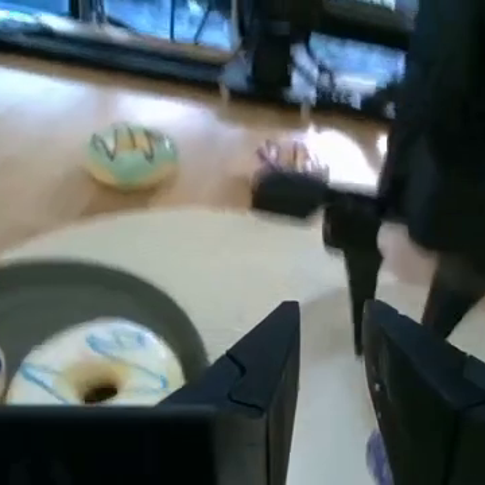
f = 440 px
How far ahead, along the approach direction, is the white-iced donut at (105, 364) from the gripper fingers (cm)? ~9.7 cm
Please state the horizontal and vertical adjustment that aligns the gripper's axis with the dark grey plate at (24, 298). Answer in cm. Left 18.1 cm and down 6.9 cm
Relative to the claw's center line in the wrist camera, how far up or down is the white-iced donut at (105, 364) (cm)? Down 8.1 cm
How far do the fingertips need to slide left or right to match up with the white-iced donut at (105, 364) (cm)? Left 10.9 cm
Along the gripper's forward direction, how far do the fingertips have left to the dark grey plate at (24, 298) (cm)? ~14.9 cm
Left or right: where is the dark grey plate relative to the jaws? Left
